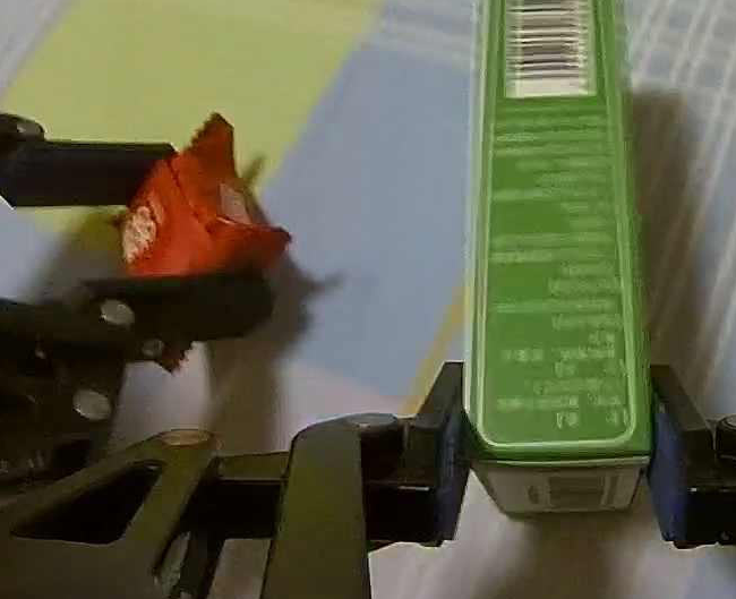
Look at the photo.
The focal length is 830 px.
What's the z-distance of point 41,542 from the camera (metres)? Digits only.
0.073
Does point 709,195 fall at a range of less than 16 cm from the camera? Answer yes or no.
No
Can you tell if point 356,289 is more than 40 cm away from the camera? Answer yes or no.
No
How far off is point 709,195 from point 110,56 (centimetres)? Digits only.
22.3
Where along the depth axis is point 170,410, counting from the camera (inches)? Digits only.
9.2
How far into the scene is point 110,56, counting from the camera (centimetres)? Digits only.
30.5
